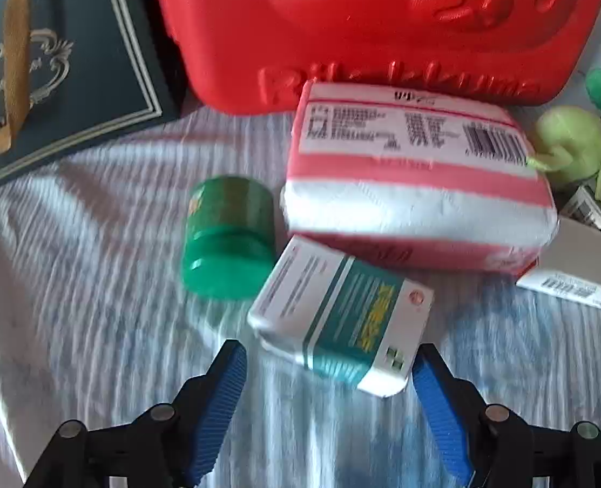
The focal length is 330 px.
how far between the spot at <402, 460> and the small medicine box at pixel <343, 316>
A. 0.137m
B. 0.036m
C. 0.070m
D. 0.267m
C.
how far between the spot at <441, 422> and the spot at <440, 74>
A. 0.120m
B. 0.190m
B.
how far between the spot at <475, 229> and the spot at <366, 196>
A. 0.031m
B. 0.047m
B.
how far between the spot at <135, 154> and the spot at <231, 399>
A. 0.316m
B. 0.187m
B.
